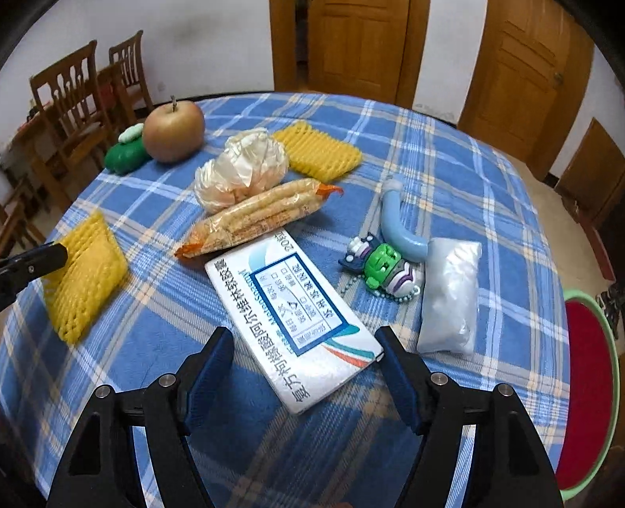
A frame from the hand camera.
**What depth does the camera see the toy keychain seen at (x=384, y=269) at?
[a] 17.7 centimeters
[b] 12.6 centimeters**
b

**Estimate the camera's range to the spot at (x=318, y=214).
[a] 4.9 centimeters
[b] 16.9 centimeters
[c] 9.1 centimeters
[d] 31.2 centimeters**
b

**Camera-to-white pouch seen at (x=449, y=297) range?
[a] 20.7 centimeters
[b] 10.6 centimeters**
b

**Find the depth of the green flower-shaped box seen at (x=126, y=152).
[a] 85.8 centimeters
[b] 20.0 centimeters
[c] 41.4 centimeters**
b

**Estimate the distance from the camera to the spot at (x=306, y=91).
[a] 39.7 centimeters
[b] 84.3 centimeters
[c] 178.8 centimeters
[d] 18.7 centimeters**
c

